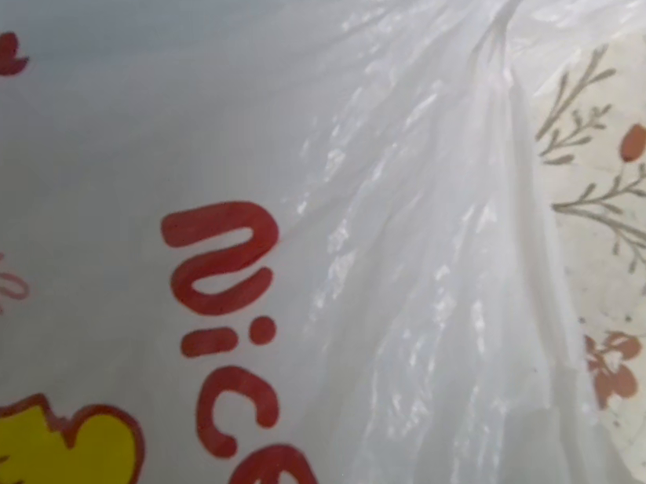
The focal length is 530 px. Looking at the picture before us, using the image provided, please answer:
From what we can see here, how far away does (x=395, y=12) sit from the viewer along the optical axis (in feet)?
0.421

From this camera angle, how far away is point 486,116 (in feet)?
0.400

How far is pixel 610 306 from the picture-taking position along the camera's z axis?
114 mm

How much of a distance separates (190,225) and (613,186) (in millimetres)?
97

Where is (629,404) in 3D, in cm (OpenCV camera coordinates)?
(7.0, 3.5, 11.1)

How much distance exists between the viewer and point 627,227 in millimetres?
115

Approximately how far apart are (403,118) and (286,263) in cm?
4.1

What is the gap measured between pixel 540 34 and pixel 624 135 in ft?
0.097

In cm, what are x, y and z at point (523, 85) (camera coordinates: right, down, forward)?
(4.8, -3.4, 12.3)

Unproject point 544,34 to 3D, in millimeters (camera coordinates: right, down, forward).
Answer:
(52, -45, 123)

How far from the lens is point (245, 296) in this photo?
11.7cm

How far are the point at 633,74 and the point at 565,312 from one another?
0.178 ft

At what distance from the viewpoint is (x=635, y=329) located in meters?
0.113

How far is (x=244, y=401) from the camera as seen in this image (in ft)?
0.369

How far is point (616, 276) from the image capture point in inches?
4.52

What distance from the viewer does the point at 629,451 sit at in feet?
0.362
